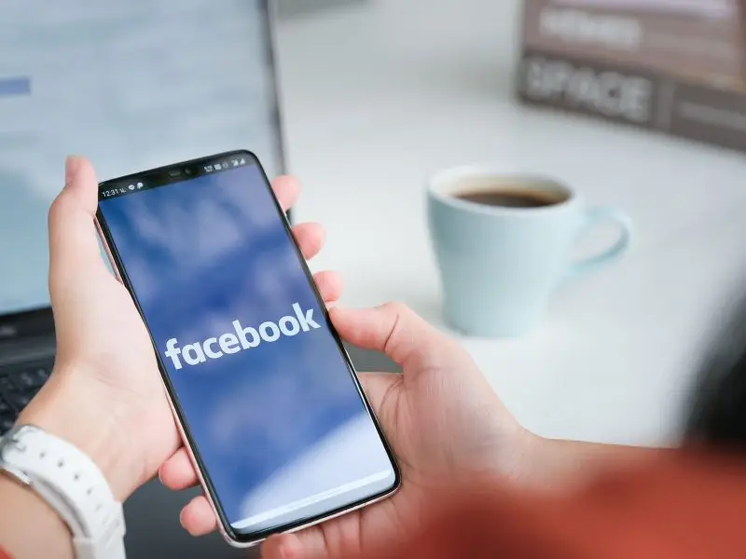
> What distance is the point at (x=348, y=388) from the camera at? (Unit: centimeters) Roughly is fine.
51 centimeters from the camera.
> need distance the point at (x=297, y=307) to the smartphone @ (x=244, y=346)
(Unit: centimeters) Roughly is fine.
Somewhere around 3 centimeters.
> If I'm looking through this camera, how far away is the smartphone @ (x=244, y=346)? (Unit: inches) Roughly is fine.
It's roughly 20 inches from the lens.
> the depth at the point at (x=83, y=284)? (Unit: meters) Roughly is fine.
0.49 meters or so.
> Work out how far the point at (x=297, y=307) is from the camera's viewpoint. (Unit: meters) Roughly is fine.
Maybe 0.52 meters.
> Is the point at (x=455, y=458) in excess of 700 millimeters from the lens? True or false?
false
